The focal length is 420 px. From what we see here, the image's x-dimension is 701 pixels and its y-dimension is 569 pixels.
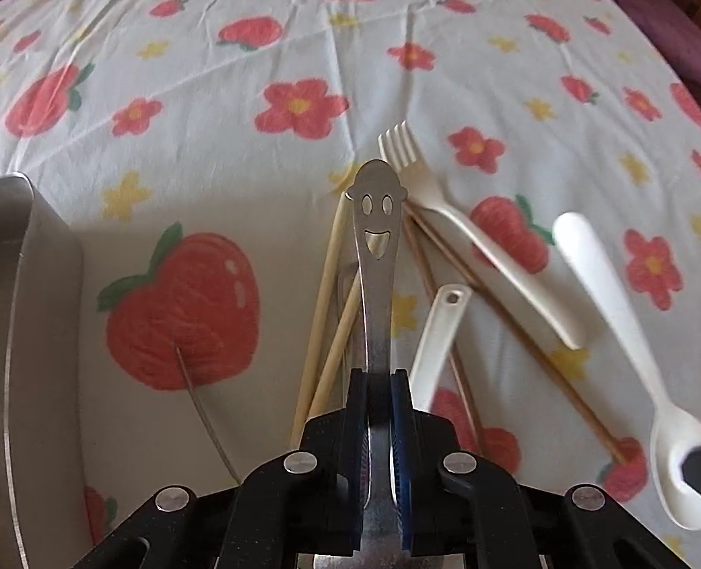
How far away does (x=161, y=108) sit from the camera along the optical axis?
0.749 feet

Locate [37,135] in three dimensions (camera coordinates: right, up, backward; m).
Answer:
(-0.224, 0.103, -0.217)

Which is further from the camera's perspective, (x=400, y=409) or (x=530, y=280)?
(x=530, y=280)

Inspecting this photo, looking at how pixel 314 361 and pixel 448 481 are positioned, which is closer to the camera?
pixel 448 481

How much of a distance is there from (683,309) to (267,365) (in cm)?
24.8

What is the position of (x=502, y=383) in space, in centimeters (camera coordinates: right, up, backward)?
(6.9, -4.6, -17.7)

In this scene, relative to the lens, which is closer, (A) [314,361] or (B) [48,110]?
(A) [314,361]

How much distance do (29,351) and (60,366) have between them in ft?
0.084

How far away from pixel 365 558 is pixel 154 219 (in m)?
0.182

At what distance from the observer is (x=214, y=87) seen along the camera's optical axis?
0.237 m

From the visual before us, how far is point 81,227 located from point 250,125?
0.375 feet

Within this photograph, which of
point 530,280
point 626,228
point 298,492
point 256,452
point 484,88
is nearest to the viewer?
point 298,492

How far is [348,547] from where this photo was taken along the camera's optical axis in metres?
0.067

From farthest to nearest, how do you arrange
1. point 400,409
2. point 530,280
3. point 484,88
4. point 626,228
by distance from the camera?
point 484,88 → point 626,228 → point 530,280 → point 400,409

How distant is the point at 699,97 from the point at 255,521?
1097 millimetres

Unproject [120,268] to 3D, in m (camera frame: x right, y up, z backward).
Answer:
(-0.116, 0.008, -0.185)

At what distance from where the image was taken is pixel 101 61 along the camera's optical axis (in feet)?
0.814

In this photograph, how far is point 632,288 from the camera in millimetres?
203

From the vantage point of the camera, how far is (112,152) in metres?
0.213

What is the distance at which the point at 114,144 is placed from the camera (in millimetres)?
215

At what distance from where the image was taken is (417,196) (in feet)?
0.696

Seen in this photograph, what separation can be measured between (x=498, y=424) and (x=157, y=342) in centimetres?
15.8

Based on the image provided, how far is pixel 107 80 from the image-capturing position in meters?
0.239
